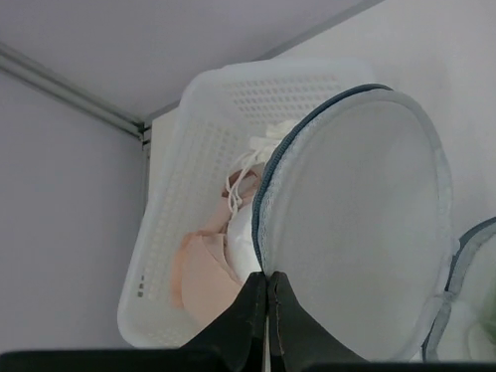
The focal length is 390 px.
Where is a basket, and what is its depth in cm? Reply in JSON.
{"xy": [229, 102], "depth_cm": 50.4}
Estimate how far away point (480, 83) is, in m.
0.40
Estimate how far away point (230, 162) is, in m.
0.55
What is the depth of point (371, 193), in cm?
17.9
